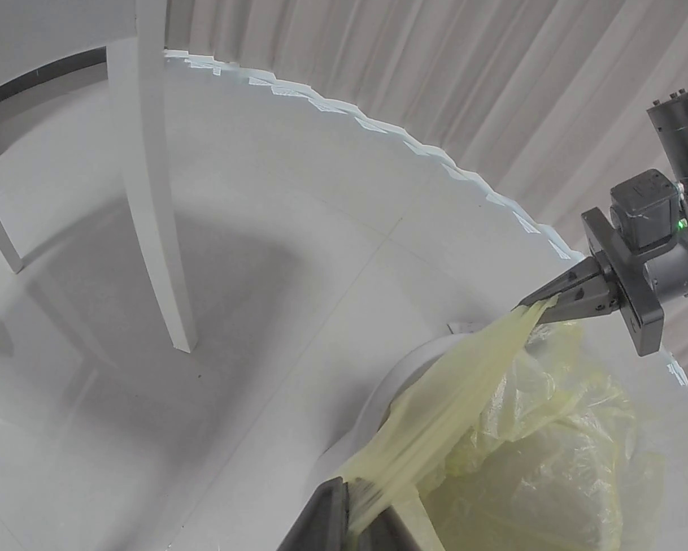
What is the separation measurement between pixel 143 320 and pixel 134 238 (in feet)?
0.60

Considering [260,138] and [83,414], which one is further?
[260,138]

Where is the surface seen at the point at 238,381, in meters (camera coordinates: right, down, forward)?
(-0.142, 0.137, 0.359)

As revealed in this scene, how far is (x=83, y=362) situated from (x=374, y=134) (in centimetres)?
118.0

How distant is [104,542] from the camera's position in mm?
173

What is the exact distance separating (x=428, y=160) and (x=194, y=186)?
900 mm

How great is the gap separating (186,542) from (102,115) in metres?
1.16

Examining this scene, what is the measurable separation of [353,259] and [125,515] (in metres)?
0.55

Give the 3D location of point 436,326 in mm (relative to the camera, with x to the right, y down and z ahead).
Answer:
(178, 95, 541)

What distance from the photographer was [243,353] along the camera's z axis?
38.8 centimetres

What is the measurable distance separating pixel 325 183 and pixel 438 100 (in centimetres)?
68.9

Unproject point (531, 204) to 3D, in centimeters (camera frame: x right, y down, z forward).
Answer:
(76.3, -31.5, 109.5)

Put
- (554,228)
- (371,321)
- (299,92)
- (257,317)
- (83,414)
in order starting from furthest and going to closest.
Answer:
(299,92)
(554,228)
(371,321)
(257,317)
(83,414)

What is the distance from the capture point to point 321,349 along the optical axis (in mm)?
432

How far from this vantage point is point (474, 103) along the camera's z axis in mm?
1004

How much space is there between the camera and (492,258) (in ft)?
2.62

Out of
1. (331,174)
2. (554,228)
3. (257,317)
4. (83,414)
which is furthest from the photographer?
(554,228)

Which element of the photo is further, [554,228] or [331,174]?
[554,228]

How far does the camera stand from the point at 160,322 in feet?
1.24

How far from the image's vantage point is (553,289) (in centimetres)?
20.8

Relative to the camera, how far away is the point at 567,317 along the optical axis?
196 mm

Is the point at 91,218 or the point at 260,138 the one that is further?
the point at 260,138

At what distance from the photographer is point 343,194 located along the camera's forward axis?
2.457 ft
